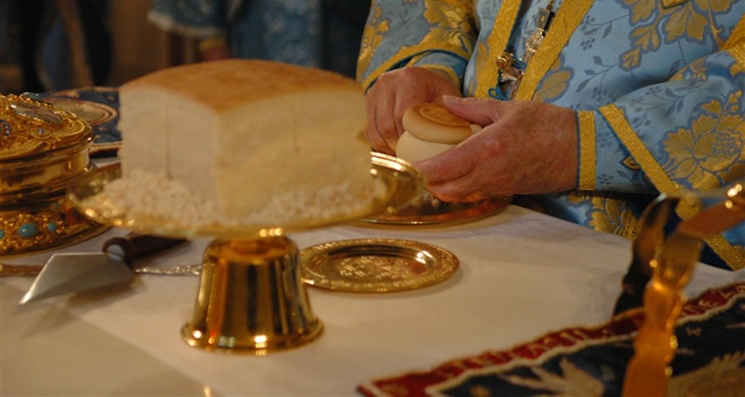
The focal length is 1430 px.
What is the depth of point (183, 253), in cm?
118.5
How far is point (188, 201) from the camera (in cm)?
93.2
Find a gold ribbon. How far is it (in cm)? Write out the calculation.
Position in the image: (587, 150)
Endpoints: (586, 111), (587, 189)
Size in pixels = √((587 − 586)² + (189 − 111)²) = 78 px
True size ≈ 7.8 cm
Distance = focal length × true size ÷ size in pixels = 1430 × 7.8 ÷ 78 = 143.0 cm
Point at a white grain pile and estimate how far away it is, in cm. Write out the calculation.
Position in the image: (207, 214)
Endpoints: (86, 201), (379, 199)
Size in pixels = √((379 − 86)² + (201 − 199)²) = 293 px
True size ≈ 19.0 cm
Distance = focal length × true size ÷ size in pixels = 1430 × 19.0 ÷ 293 = 92.7 cm
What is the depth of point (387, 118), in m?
1.586
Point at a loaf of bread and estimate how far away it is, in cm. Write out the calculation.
Position in the image: (249, 135)
Endpoints: (121, 120), (367, 151)
Size in pixels = √((367 − 121)² + (151 − 120)²) = 248 px
True size ≈ 16.4 cm
Distance = focal length × true size ÷ size in pixels = 1430 × 16.4 ÷ 248 = 94.6 cm
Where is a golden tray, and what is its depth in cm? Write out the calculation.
Position in the image: (156, 224)
Endpoints: (84, 212), (417, 194)
Size in pixels = √((417 − 84)² + (212 − 194)²) = 333 px
True size ≈ 22.3 cm
Distance = focal length × true size ÷ size in pixels = 1430 × 22.3 ÷ 333 = 95.8 cm
